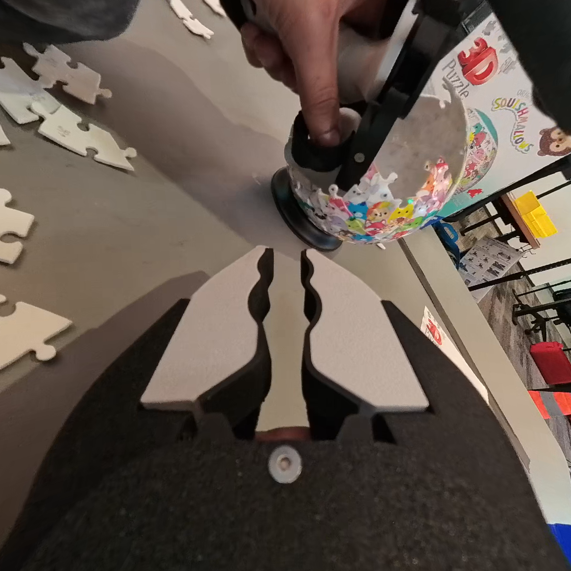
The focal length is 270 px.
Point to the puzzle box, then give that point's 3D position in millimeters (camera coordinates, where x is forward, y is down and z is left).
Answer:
[499, 102], at (334, -232, -271)

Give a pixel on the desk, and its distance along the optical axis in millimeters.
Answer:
(180, 173), 176 millimeters

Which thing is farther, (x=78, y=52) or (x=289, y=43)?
(x=78, y=52)

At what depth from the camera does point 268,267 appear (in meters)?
0.124

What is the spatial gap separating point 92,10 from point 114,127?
0.170 ft

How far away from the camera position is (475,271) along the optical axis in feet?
6.496

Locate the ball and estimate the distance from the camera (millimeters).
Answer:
[396,201], 171 millimeters

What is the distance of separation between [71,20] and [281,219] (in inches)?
6.10

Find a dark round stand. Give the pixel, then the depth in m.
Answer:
(297, 219), 0.227 m

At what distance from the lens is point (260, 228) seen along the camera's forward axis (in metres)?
0.206

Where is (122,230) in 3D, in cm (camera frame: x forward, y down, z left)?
(14.0, -2.8, 8.3)

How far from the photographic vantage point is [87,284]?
123mm

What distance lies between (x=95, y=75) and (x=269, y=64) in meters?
0.104

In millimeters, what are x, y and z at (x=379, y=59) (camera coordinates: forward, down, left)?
(133, -115, -48)

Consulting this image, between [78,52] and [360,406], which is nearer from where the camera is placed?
[360,406]

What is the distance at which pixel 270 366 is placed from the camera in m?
0.117

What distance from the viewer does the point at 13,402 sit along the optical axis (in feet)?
0.318

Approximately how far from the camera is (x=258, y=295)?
0.322ft

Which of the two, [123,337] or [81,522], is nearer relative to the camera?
[81,522]

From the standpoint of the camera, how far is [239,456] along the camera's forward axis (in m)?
0.052

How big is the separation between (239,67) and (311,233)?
193 mm
